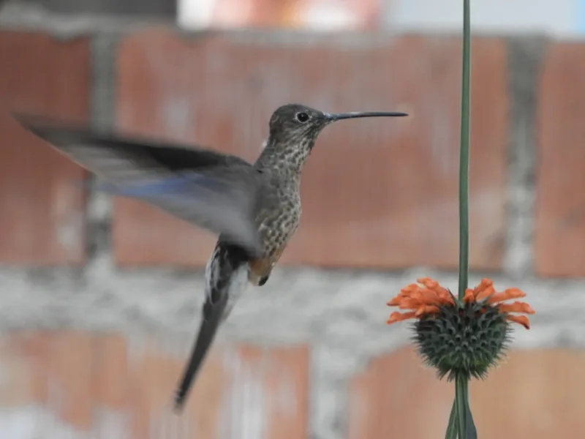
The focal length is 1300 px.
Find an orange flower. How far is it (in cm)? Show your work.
Location: (442, 296)
Endpoints: (387, 302), (529, 305)
Size in the image = √((529 - 387)² + (305 - 302)²) = 142 px
Physical size ≈ 6.1 cm
Distance = focal length · physical size / size in the image = 1300 · 6.1 / 142 = 55.8 cm
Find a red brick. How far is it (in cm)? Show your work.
Location: (348, 162)
Endpoints: (120, 115), (503, 167)
Size in the image = √((503 - 120)² + (167 - 115)²) = 387 px
Physical size ≈ 27.3 cm
Distance = focal length · physical size / size in the image = 1300 · 27.3 / 387 = 91.7 cm
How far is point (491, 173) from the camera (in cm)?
90.9
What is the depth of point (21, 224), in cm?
91.2
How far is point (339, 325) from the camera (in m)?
0.911
